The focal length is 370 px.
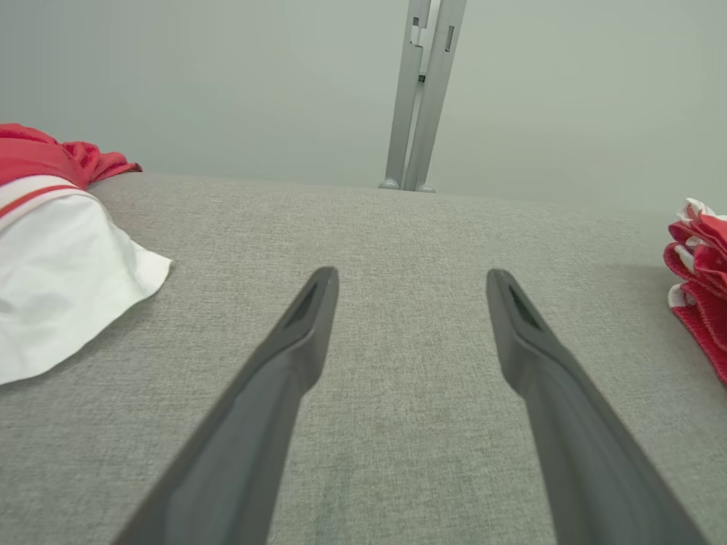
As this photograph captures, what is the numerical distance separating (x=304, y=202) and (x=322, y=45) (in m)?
0.353

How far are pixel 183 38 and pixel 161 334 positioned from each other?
521 millimetres

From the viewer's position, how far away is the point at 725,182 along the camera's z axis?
0.724 meters

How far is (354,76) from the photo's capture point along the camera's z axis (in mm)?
575

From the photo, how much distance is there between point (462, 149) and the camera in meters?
0.652

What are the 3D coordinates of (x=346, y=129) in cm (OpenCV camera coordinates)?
(-2.8, -24.5, 62.7)

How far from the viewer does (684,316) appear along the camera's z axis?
0.784 feet

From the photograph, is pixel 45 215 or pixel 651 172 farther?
pixel 651 172

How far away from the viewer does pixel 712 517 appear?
0.145 metres

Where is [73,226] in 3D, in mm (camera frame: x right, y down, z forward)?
(-151, -24, 203)

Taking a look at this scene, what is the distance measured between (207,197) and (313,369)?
274 millimetres

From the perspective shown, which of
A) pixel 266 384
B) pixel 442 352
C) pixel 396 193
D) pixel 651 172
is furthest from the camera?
pixel 651 172

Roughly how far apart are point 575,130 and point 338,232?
0.585 meters

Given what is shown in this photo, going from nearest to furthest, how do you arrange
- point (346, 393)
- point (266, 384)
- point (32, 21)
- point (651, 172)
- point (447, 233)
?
point (266, 384)
point (346, 393)
point (447, 233)
point (32, 21)
point (651, 172)

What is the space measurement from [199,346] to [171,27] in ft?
1.765

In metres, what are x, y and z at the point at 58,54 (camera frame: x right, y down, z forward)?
(-0.434, -0.311, 0.535)

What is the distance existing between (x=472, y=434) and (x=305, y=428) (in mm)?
75

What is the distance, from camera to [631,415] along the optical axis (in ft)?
0.590

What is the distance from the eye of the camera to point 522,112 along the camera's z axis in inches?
24.10

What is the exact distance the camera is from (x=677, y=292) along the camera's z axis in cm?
25.0

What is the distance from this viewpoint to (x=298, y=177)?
677 mm

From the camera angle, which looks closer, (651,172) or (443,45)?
(443,45)

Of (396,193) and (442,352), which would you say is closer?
(442,352)
